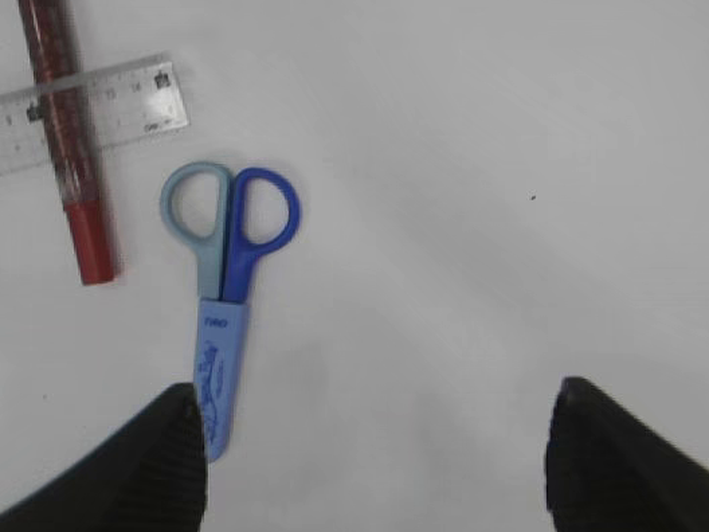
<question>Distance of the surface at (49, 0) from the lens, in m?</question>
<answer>~0.252 m</answer>
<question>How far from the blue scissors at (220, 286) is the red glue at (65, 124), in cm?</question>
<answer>~8.3 cm</answer>
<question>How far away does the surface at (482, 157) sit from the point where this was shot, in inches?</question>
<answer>~10.1 in</answer>
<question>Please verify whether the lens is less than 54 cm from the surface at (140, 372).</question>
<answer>yes</answer>
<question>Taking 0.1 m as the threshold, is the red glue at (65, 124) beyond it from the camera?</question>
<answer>yes</answer>
